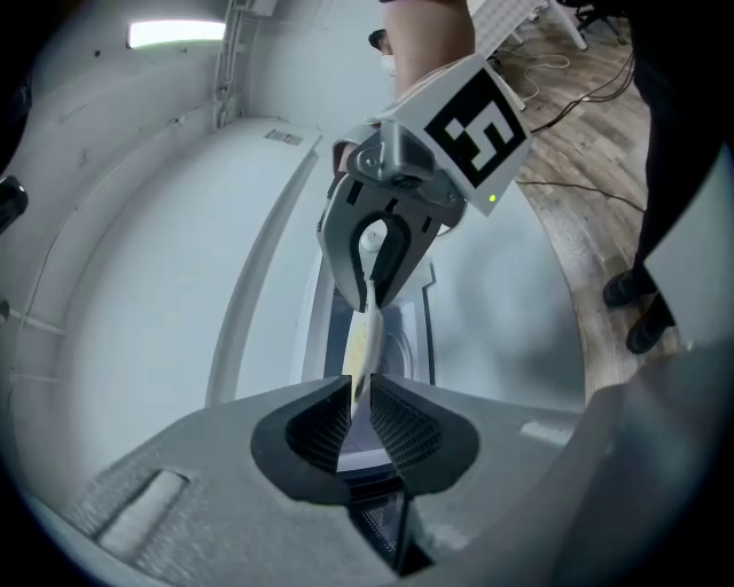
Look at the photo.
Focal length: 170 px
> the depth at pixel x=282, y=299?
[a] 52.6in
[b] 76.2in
a
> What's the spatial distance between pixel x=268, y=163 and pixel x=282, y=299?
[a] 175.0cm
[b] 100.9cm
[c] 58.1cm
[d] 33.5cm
a
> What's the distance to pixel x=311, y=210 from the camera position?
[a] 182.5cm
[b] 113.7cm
a
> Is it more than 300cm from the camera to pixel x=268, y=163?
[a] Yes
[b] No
b
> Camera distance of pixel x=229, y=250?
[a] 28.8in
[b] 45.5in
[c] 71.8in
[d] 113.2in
b
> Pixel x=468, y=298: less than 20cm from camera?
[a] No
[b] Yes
a
